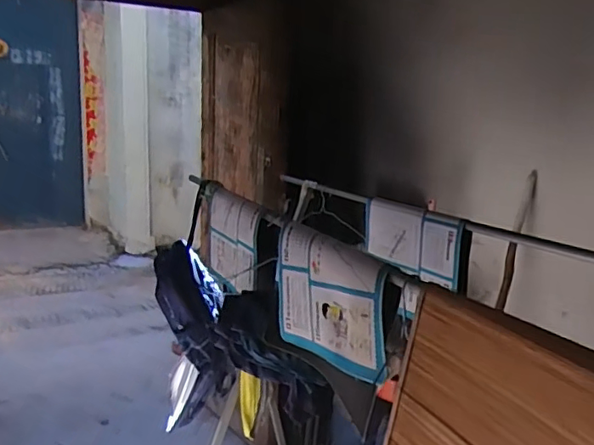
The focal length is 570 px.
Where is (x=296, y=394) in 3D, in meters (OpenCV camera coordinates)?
(-0.002, 0.415, 1.381)

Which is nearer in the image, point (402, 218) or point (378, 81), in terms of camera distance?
point (402, 218)

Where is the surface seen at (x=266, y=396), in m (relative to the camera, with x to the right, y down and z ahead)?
(-0.117, 0.660, 2.176)

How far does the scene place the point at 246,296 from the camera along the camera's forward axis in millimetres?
1364

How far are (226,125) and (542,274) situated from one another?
1.40m

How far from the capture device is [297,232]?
47.72 inches

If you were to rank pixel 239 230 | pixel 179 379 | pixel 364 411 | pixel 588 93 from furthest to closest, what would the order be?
pixel 179 379, pixel 588 93, pixel 239 230, pixel 364 411

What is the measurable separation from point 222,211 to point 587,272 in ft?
3.77

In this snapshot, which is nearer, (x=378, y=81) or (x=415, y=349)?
(x=415, y=349)

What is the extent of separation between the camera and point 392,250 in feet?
5.39

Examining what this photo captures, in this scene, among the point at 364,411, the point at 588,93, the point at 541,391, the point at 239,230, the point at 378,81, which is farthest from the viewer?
the point at 378,81

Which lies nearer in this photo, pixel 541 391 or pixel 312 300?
pixel 541 391

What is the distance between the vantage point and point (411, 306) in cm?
87.7

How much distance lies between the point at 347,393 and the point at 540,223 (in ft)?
3.83

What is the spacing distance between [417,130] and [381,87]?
29.1cm

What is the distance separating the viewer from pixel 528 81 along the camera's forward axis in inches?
73.92

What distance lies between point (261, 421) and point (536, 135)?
1.46m

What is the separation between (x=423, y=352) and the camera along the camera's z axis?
82.7cm

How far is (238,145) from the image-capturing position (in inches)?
95.70

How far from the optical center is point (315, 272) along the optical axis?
112.1 centimetres

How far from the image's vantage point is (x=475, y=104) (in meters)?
2.08

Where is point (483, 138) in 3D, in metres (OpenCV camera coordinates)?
(0.676, -0.304, 2.080)

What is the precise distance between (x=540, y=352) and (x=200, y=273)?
130.6 centimetres
